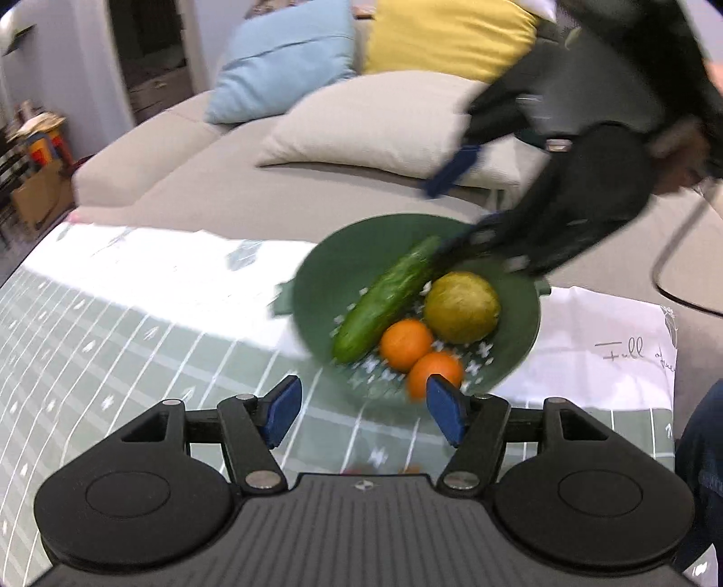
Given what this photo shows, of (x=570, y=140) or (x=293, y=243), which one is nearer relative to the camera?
(x=570, y=140)

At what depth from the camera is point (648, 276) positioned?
1.124ft

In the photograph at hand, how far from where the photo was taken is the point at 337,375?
207 millimetres

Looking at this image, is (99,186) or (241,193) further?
(99,186)

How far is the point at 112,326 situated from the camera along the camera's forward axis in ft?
1.132

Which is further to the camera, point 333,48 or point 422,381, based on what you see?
point 333,48

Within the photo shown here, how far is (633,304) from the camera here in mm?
313

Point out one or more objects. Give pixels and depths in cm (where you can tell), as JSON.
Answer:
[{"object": "yellow-green fruit", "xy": [462, 307], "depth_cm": 27.0}, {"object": "counter", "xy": [135, 343], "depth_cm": 32.7}, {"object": "green colander", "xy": [519, 347]}, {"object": "sofa", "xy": [226, 180], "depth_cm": 56.4}]

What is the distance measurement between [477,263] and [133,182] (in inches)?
29.67

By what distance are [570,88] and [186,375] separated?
1.224 ft

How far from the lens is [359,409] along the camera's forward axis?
273mm

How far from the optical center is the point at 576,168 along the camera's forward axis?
117mm

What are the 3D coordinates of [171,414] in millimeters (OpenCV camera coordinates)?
(-55, 32, 81)

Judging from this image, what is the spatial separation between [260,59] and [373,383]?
36.86 inches

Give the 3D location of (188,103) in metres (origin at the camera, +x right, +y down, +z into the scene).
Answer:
(-0.552, -0.628, 0.826)

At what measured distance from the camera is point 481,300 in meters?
0.270

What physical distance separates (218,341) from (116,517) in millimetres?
309

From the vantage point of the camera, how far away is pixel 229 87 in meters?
0.767
